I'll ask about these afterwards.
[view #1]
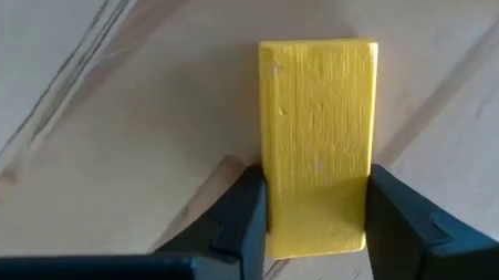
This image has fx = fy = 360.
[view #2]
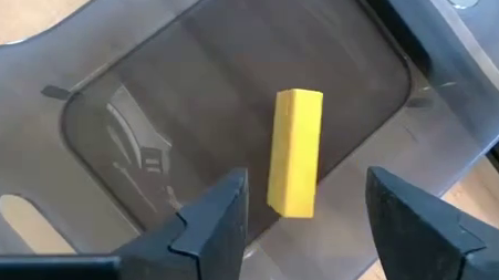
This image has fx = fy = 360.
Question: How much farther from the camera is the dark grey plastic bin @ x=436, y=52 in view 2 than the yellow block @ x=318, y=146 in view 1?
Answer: 10 cm

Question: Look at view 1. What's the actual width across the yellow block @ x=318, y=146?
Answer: 3 cm

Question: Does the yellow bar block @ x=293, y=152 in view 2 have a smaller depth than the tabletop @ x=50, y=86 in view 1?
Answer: nope

